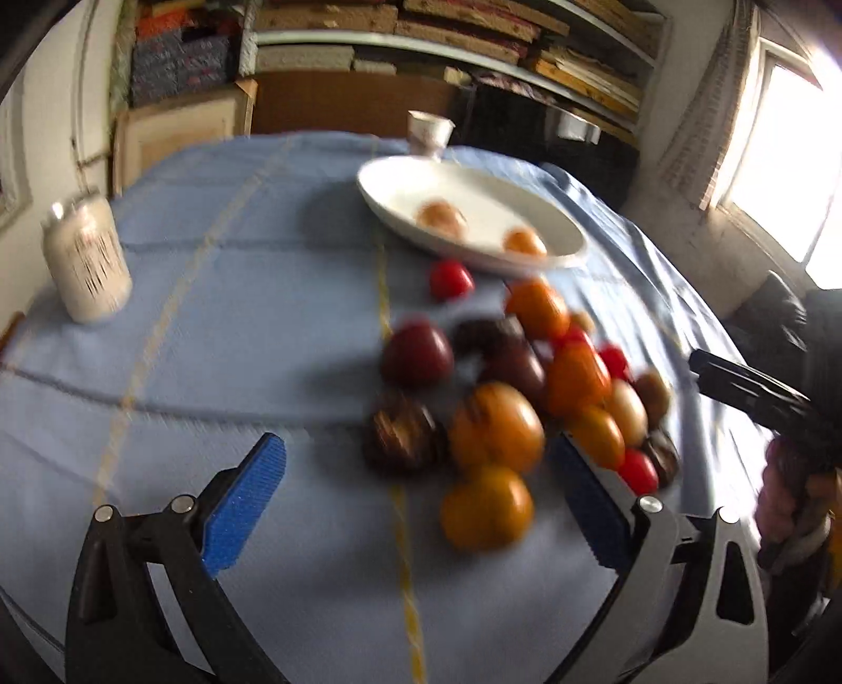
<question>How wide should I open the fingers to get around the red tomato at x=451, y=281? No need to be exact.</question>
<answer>1 inch.</answer>
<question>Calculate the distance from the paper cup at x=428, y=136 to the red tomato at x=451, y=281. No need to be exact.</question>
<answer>15 inches.</answer>
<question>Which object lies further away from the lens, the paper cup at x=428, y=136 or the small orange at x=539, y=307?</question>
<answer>The paper cup.</answer>
